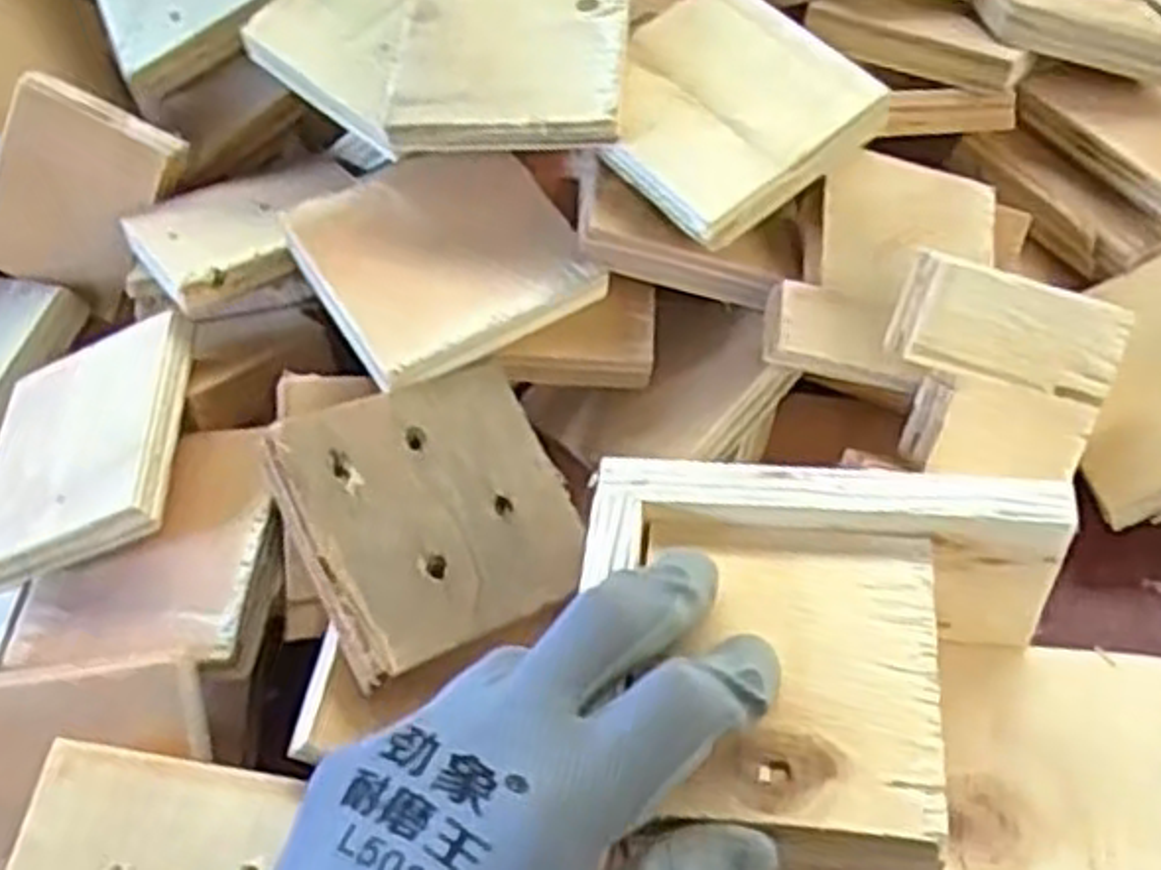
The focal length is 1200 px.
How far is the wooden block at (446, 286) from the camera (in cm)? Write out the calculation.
Endpoints: (329, 314), (551, 201)
Actual size ≈ 9.1 cm
Apparent size = √((551 − 329)² + (314 − 201)²) = 249 px
Depth = focal length × actual size / apparent size = 1200 × 9.1 / 249 = 43.9 cm
